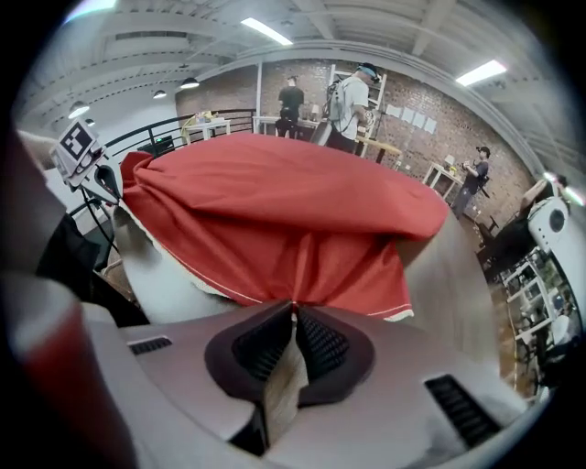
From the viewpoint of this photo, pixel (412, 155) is 236.6 cm away.
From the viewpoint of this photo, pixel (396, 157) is 257.7 cm away.
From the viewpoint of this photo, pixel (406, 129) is 210.7 cm away.
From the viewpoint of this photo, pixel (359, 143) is 167.1 cm away.
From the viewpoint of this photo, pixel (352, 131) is 131.0 cm away.
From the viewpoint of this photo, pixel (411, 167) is 252.3 cm away.
